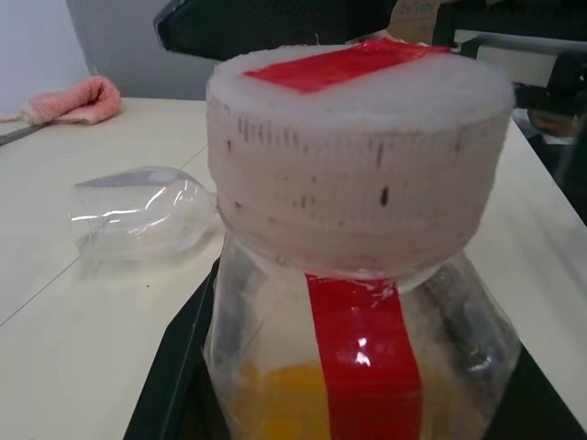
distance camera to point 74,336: 21.6 centimeters
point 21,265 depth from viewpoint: 27.3 centimeters
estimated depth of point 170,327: 6.9 centimeters
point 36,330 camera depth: 22.2 centimeters
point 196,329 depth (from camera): 6.7 centimeters
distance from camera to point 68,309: 23.4 centimeters
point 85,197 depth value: 24.7 centimeters
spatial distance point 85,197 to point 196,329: 22.3 centimeters
